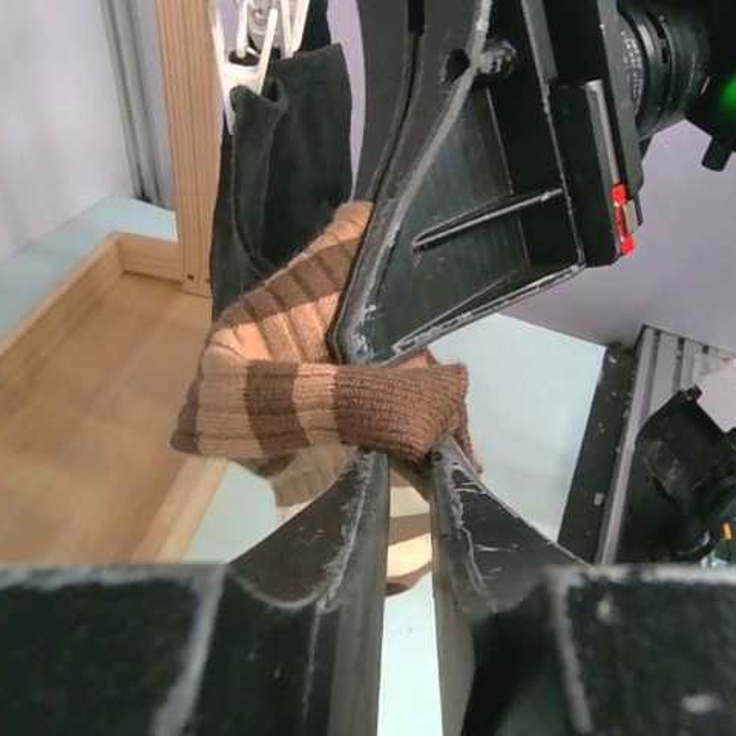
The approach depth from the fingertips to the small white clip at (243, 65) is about 201 millimeters.
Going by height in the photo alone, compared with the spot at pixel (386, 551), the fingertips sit higher.
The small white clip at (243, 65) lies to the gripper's left.
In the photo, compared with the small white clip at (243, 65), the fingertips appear lower.
